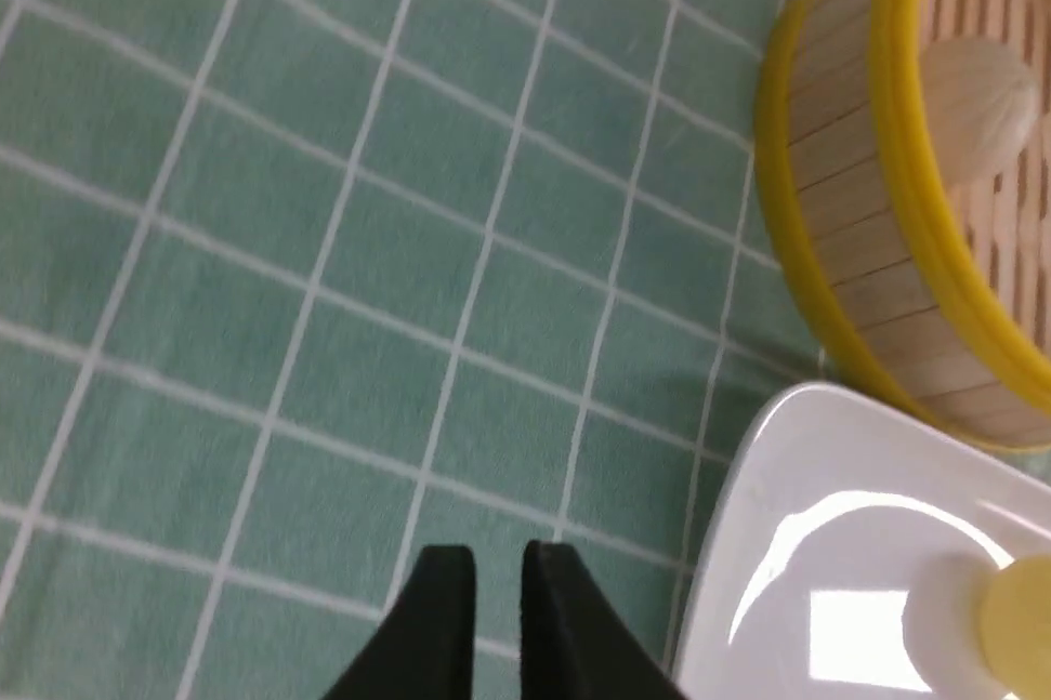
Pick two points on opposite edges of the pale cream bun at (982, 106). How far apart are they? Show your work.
Real size ≈ 5.1 cm
Edges: (974, 35), (991, 176)
Size in the image = √((991 - 974)² + (176 - 35)²) = 142 px
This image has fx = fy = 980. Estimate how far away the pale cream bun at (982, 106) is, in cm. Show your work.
Distance from the camera = focal length · real size / size in the image = 980 · 5.1 / 142 = 35.2 cm
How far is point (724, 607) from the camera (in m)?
0.306
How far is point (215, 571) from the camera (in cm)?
25.2
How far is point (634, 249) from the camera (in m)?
0.340
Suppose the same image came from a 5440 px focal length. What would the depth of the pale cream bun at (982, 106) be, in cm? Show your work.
Distance from the camera = focal length · real size / size in the image = 5440 · 5.1 / 142 = 195.4 cm
